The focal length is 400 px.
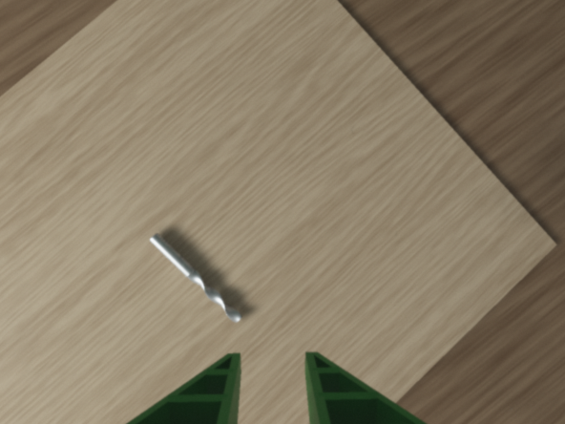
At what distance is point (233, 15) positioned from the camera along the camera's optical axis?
0.215 meters

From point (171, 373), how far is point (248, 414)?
45mm

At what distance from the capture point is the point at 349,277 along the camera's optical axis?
0.695 ft

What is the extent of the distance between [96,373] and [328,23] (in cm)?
21.9

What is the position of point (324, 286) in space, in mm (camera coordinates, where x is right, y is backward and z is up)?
(22, -210, -40)

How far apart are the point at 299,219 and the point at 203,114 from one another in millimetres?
75

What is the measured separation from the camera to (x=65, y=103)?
0.206 metres

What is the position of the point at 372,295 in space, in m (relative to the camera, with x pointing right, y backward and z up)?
(0.048, -0.212, -0.044)

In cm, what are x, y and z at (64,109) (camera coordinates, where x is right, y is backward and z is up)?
(-11.2, -20.6, 5.3)

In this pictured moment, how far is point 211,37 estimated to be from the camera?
214 millimetres

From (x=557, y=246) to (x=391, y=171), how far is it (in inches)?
4.04

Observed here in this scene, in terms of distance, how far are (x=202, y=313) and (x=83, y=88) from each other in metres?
0.132

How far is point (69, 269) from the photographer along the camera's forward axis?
202 millimetres

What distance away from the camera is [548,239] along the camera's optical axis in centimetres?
22.1

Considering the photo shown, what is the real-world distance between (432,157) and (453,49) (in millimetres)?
63

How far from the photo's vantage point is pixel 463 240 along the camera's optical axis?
0.713ft

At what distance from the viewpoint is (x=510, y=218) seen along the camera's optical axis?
22.0 cm

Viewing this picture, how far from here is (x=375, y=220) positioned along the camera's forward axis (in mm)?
214
